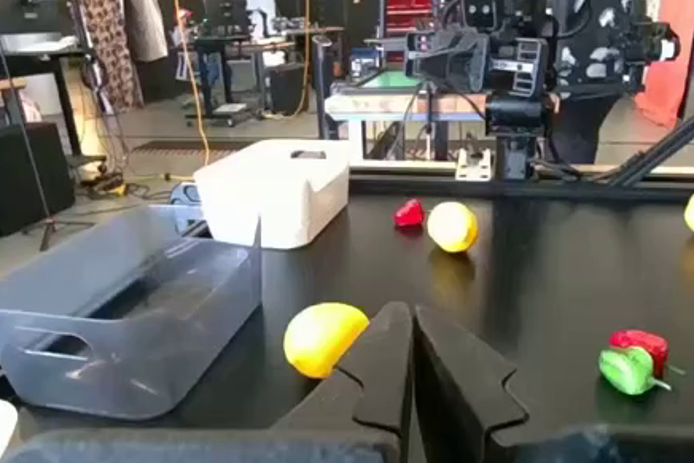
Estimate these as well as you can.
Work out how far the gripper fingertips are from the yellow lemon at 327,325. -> Around 24.0 centimetres
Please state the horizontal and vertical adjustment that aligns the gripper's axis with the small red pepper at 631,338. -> Right by 16.9 centimetres / down by 12.7 centimetres
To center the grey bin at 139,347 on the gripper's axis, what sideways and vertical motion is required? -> Left by 14.7 centimetres / down by 10.9 centimetres
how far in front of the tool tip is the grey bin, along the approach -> Around 16.9 centimetres
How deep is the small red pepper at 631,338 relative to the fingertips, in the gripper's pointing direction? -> Around 21.1 centimetres
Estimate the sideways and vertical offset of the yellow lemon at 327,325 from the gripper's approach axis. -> Left by 3.8 centimetres / down by 11.5 centimetres
